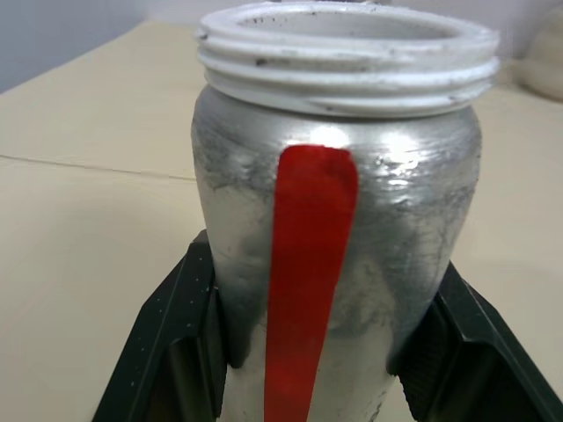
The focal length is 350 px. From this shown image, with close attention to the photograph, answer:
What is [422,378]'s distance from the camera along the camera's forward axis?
0.216 ft

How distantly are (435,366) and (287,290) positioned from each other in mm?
32

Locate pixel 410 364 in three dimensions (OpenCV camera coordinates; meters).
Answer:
(0.026, 0.031, 0.070)

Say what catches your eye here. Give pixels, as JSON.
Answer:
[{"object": "silvery jar", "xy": [334, 220]}]

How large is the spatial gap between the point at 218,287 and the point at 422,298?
3.7 centimetres

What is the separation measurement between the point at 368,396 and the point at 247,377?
25 millimetres

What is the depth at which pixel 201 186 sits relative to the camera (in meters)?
0.059

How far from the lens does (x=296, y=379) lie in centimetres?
6.5

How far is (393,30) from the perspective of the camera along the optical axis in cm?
6.9

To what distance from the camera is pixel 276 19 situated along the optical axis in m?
0.070

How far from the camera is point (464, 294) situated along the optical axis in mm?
64

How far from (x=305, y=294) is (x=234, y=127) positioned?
0.094 ft

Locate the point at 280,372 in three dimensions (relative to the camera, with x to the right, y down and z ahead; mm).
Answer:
(0, 30, 65)

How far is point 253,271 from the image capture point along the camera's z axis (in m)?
0.056

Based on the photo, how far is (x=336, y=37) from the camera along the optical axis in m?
0.072
